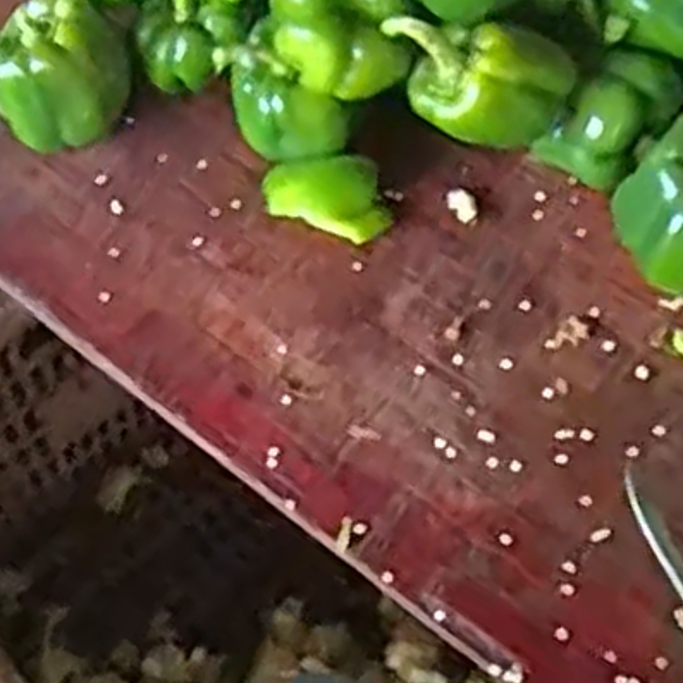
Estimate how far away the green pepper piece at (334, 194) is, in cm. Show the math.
Edge pixels: (262, 203), (386, 203)
Real span ≈ 6.7 cm
Apparent span = 386 - 262 = 124 px
Focal length ≈ 1150 px
Distance from the camera = focal length × real span / apparent span = 1150 × 6.7 / 124 = 62.1 cm
